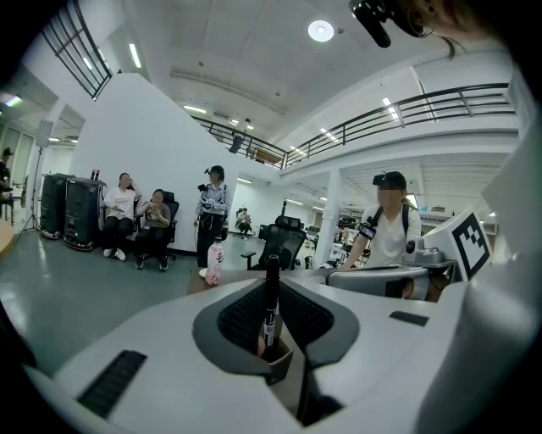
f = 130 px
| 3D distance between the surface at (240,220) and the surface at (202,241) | 9.8 feet |
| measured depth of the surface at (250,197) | 16.3 feet |
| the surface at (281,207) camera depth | 18.8 feet |
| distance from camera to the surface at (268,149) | 14.1 feet |
